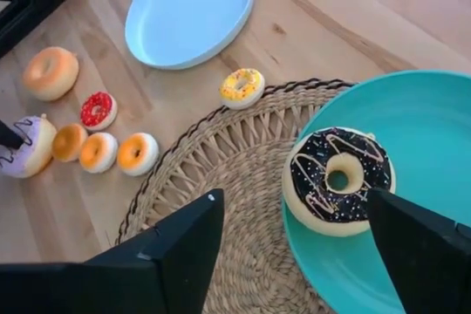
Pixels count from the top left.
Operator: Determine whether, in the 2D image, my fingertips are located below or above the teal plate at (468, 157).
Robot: Below
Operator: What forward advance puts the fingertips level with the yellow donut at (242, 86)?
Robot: 197 millimetres
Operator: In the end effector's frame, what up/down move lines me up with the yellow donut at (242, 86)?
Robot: Up: 20 millimetres
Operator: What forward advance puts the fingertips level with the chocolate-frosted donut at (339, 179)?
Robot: 102 millimetres
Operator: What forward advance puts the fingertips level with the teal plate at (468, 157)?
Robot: 111 millimetres
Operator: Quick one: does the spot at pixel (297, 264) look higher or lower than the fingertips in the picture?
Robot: Lower
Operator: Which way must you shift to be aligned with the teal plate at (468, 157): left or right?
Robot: Right
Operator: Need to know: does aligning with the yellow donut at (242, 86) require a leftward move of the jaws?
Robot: Yes
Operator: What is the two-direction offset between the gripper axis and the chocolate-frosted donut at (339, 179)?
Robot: Right: 40 millimetres, then down: 37 millimetres
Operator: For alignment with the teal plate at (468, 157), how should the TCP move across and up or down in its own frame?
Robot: Right: 142 millimetres, then down: 23 millimetres
